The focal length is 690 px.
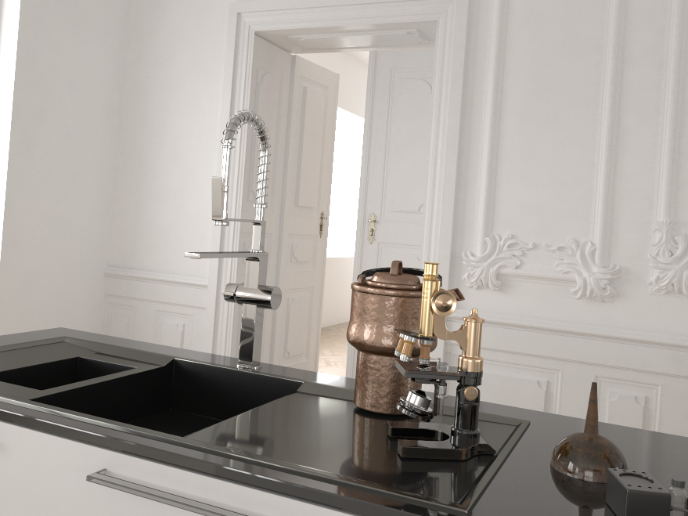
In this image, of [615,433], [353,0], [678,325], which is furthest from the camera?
[353,0]

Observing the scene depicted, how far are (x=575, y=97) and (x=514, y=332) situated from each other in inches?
49.6

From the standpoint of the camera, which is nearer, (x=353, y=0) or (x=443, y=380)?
(x=443, y=380)

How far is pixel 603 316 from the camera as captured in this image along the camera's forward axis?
353cm

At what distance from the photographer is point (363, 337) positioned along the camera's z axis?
128 cm

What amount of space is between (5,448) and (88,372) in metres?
0.47

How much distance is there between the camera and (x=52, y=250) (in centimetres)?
434

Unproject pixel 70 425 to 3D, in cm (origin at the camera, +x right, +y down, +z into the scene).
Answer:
(-43, 26, 108)

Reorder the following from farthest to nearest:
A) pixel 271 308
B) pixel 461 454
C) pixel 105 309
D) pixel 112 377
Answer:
pixel 105 309, pixel 271 308, pixel 112 377, pixel 461 454

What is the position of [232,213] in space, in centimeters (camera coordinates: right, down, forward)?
(-71, -28, 438)

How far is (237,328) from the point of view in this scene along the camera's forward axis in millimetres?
4557

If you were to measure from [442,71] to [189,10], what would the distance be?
6.02 ft

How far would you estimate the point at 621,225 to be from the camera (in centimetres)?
348

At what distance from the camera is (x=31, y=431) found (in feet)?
3.65

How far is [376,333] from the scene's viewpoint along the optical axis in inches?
50.0

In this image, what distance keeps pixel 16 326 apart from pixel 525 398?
2.97 m

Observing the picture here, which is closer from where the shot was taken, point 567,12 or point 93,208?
point 567,12

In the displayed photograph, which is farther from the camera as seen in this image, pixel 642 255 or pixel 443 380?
pixel 642 255

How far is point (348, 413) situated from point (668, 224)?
2.62 metres

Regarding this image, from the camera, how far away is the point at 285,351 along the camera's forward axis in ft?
16.7

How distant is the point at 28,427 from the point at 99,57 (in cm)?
393

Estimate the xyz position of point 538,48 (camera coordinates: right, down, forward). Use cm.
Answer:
(103, -111, 362)

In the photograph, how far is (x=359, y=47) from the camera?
4586 millimetres
